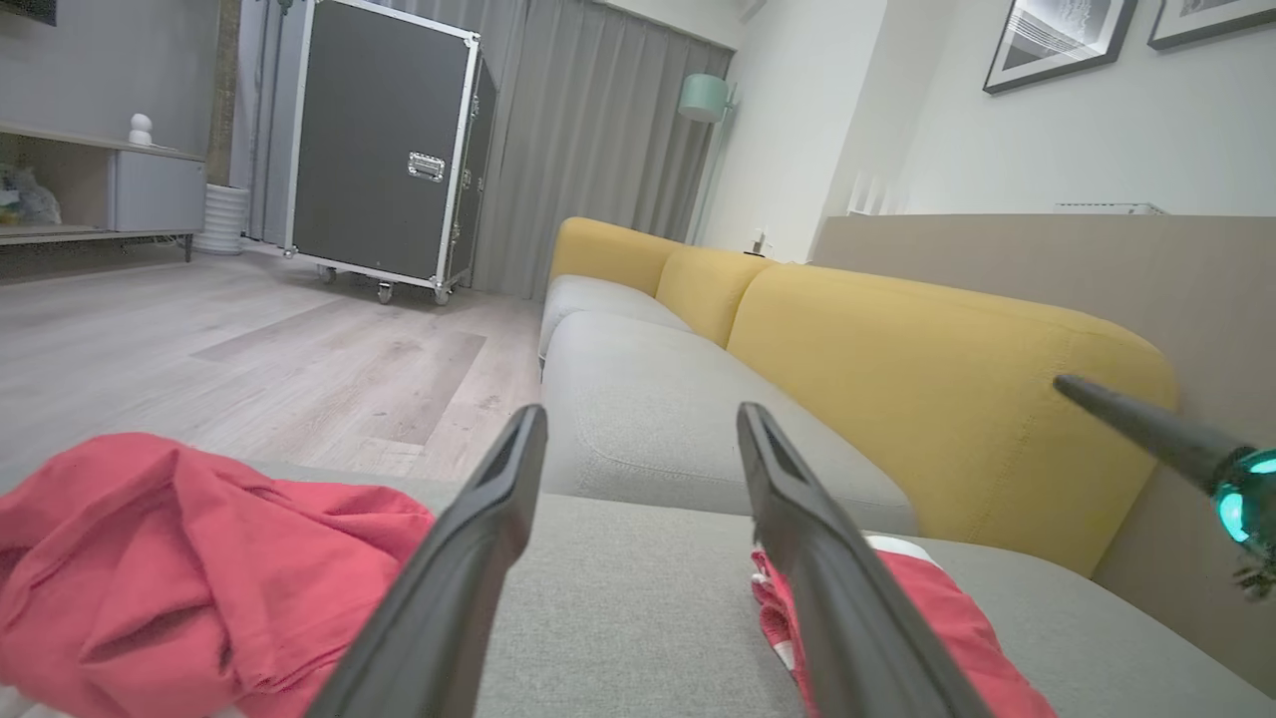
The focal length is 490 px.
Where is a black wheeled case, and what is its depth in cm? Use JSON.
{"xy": [384, 150], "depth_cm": 217.5}
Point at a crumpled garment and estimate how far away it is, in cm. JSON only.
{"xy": [170, 567], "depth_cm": 18.6}
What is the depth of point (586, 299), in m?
1.892
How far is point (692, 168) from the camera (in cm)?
349.0
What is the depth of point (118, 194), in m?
1.726
